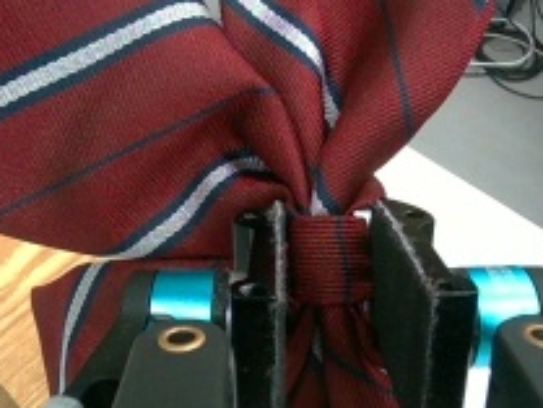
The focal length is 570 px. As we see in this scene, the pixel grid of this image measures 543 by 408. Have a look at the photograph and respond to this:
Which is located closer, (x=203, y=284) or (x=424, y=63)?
(x=203, y=284)

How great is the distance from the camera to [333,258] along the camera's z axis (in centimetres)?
10.4

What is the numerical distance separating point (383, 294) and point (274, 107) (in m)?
0.039

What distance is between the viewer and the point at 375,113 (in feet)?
0.364

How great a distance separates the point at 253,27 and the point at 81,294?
0.069 meters

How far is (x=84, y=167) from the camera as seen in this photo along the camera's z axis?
0.346ft

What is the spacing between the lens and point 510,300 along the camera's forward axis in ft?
0.264

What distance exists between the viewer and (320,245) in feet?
0.340

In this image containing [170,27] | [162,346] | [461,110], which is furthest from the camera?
[461,110]

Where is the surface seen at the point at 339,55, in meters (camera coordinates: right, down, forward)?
(0.014, -0.030, 0.116)

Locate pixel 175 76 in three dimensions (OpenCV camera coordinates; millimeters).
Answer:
(-17, -22, 101)

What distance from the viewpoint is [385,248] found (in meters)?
0.094

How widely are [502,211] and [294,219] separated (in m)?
0.262

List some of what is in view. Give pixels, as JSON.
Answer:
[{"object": "dark red striped bow tie", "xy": [110, 84]}]

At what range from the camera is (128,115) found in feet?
0.336

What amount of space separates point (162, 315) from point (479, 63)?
1489 millimetres

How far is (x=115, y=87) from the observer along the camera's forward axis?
0.101 m

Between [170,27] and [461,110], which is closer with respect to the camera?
[170,27]
